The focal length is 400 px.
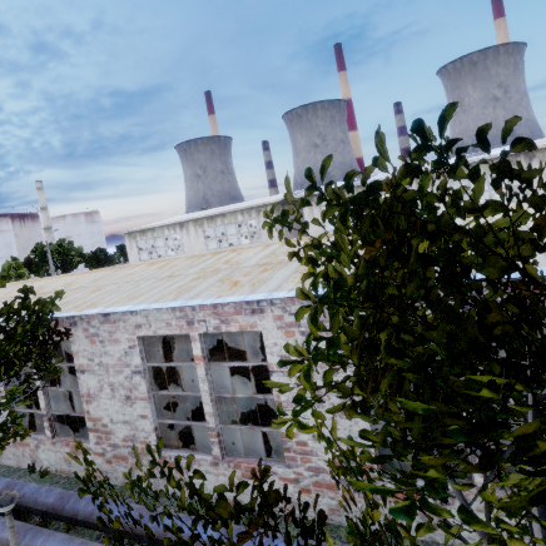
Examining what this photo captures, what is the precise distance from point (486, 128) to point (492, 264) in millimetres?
693

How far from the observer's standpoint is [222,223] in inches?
1359

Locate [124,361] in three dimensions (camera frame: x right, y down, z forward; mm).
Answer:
(-4023, 2347, 10923)

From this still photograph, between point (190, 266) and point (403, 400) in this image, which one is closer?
point (403, 400)

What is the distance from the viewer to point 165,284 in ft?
39.9

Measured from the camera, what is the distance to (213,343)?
23.2m

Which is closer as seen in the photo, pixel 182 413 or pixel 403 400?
pixel 403 400

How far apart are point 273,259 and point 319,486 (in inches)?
230

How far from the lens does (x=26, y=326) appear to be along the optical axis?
6117 millimetres

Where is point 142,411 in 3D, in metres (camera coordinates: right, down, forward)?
(-3.52, 3.66, 10.98)

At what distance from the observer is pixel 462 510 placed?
166 cm

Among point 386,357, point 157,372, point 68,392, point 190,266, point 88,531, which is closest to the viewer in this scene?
point 386,357

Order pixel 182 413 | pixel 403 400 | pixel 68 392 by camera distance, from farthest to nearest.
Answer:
pixel 68 392, pixel 182 413, pixel 403 400

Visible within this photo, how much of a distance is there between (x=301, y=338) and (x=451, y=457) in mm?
7368

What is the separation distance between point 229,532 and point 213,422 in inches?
273

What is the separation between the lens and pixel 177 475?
10.9 m

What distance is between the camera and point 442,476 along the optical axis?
1.88 meters

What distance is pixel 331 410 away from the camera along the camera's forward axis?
235 cm

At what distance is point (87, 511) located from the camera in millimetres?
8994

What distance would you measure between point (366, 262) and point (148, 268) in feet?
49.3

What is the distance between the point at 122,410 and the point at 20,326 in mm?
5920

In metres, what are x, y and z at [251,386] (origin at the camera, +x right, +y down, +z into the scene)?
(-0.66, 3.17, 11.73)
